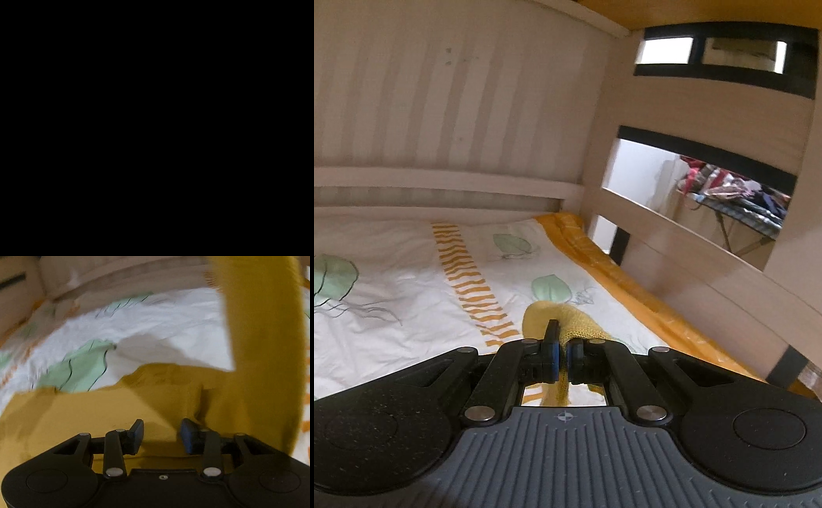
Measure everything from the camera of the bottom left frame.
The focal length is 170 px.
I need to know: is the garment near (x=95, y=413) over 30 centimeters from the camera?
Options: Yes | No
No
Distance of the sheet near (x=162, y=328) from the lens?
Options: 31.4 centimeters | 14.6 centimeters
31.4 centimeters
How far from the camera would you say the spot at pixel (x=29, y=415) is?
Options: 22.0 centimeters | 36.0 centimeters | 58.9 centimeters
22.0 centimeters
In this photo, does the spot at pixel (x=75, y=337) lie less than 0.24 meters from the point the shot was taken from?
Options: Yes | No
No
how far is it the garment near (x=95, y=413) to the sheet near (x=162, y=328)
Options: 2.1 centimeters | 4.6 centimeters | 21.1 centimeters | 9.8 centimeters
21.1 centimeters
